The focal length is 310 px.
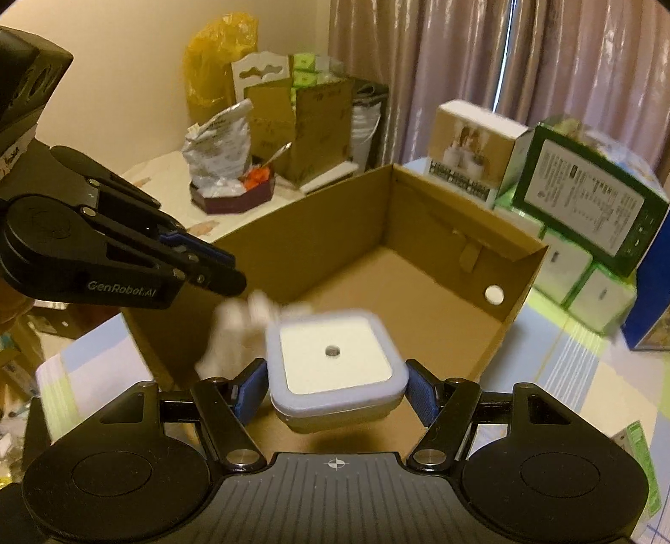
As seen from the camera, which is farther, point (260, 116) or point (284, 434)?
point (260, 116)

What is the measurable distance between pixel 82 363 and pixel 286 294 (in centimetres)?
27.1

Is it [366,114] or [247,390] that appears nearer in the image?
[247,390]

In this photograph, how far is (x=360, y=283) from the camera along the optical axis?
403 mm

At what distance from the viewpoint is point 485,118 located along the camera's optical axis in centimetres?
41.1

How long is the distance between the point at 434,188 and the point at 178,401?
0.340 metres

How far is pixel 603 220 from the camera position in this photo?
0.957 ft

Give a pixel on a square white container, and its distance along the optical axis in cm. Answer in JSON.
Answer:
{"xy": [336, 360], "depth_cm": 13.0}

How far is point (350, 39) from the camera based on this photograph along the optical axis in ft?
4.886

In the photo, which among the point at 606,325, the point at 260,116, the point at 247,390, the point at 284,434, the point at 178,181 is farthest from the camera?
the point at 178,181

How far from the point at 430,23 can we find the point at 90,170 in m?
1.578

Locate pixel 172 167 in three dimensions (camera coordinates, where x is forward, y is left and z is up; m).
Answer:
(1.292, 0.752, 0.496)

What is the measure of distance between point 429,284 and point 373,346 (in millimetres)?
290

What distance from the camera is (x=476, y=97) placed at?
1.204m

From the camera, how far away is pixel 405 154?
1.621m

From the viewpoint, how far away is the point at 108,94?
990mm

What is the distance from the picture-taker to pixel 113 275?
0.097m

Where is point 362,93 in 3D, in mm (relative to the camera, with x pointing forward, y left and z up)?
(1332, -126, 841)
